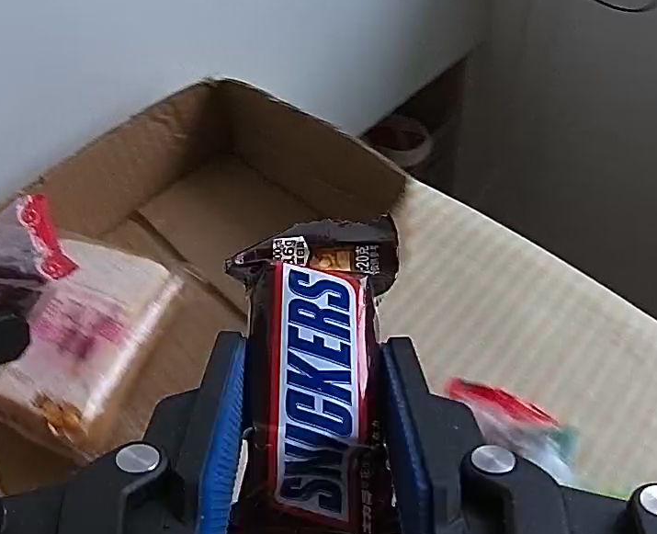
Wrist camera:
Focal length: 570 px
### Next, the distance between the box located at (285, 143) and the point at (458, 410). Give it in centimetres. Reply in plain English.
Looks like 26.0 centimetres.

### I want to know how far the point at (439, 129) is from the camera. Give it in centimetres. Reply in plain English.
Estimated at 78.8 centimetres.

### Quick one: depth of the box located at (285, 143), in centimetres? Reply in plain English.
Depth: 33.1 centimetres.

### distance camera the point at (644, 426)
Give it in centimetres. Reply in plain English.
24.4 centimetres, roughly.

